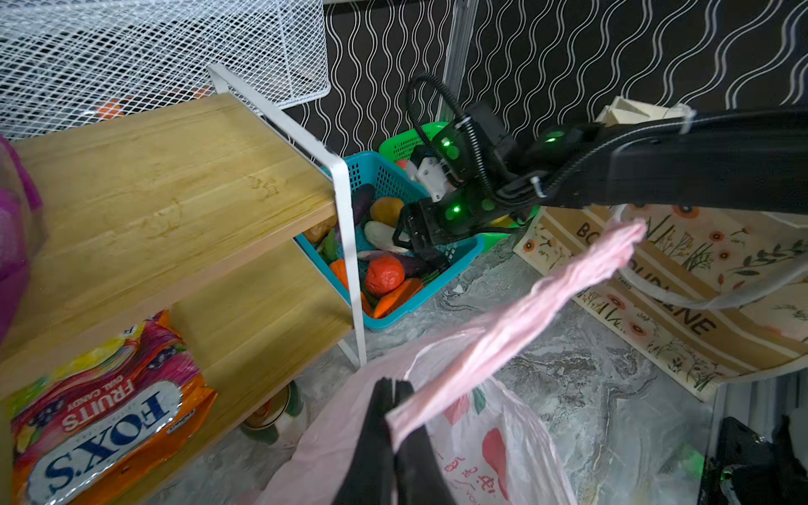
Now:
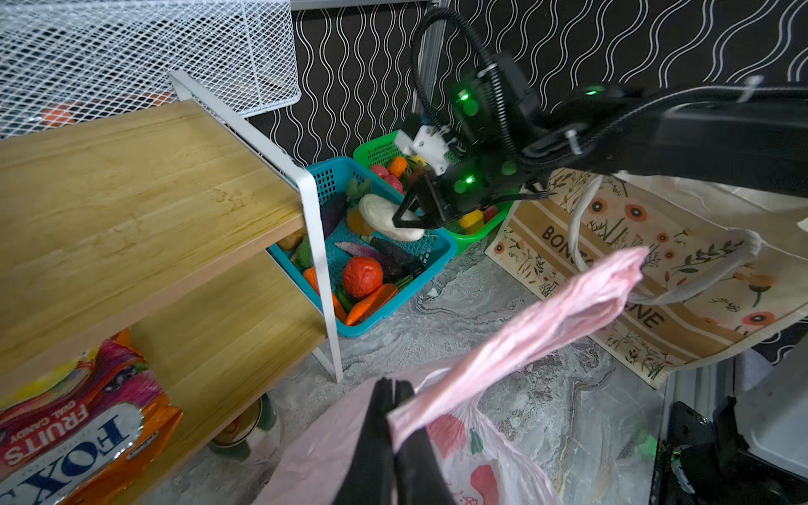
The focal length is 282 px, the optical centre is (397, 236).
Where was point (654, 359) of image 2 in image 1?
[702, 369]
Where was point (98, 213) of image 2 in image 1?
[144, 198]
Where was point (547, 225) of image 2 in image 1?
[582, 222]
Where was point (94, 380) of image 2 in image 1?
[139, 357]
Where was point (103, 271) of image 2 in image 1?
[149, 251]
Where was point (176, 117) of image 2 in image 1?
[214, 109]
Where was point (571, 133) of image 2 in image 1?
moved
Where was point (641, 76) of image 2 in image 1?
[693, 60]
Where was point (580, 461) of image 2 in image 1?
[616, 473]
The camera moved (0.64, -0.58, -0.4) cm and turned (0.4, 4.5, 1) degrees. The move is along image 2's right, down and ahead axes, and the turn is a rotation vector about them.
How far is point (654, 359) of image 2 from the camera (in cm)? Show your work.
In image 1: (702, 369)
Lens distortion: small
Corrected for the turn = (702, 369) rotated by (-0.4, -4.5, -1) degrees = (660, 356)
Disparity in x = 660 - 654 = 6 px, too small to triangulate
Depth by eye ≈ 47.6 cm
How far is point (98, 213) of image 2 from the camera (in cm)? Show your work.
In image 1: (144, 198)
Lens distortion: small
Corrected for the turn = (144, 198) rotated by (-0.4, -4.5, -1) degrees = (100, 202)
Disparity in y = 202 - 213 = -11 px
Pixels from centre = 202 - 236 = -34 px
Depth = (focal length * move down - pixels from centre * move ahead) / disparity = (282 * (-0.58) - (-34) * (-0.4)) / (-11) = (-163.56 - 13.6) / (-11) = -177.16 / (-11) = 16.1 cm
